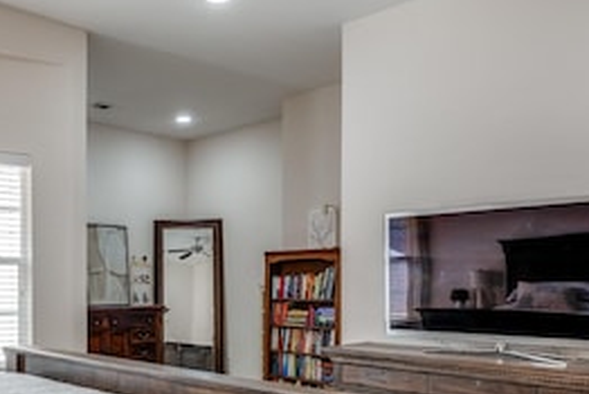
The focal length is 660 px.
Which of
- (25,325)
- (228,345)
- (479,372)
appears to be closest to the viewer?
(479,372)

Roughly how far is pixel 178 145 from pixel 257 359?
270 centimetres

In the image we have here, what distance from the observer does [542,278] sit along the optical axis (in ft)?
12.5

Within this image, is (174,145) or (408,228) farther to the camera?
(174,145)

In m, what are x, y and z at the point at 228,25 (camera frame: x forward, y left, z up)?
(4.71, 0.49, 1.15)

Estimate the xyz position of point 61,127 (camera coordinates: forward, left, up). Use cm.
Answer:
(446, 162, 50)

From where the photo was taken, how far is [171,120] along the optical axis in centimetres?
704

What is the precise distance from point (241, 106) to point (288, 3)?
2.39m

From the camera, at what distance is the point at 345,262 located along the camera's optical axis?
4.75 metres

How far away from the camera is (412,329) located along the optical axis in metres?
4.19

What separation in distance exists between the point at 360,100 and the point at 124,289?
3.50 m

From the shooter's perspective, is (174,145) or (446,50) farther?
(174,145)

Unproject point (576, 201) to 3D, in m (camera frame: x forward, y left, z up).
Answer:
(3.77, -1.35, -0.05)

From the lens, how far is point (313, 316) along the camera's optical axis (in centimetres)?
537

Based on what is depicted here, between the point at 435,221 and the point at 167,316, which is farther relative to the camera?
the point at 167,316

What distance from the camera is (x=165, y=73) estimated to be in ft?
18.3

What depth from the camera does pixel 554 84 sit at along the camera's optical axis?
4.10 m

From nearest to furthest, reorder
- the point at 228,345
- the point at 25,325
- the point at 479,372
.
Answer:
the point at 479,372
the point at 25,325
the point at 228,345

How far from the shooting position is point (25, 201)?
14.0 ft

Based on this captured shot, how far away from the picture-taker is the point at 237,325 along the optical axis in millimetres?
7123

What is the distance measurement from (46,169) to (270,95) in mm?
2656

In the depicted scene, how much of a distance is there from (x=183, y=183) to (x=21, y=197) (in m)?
3.67

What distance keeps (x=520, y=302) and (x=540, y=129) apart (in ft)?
3.18
